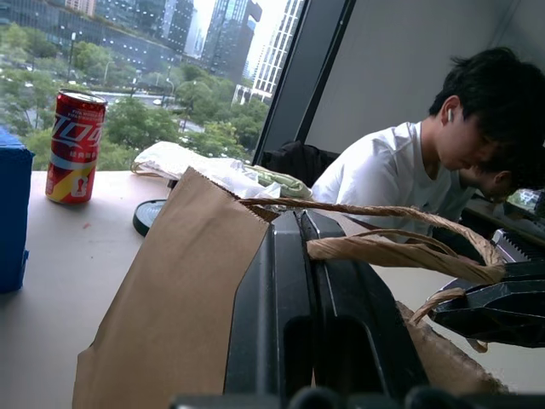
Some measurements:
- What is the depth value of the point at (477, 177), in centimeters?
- 84.7 cm
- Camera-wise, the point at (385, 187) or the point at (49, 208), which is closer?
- the point at (49, 208)
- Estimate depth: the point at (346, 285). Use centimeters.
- 6.4 cm
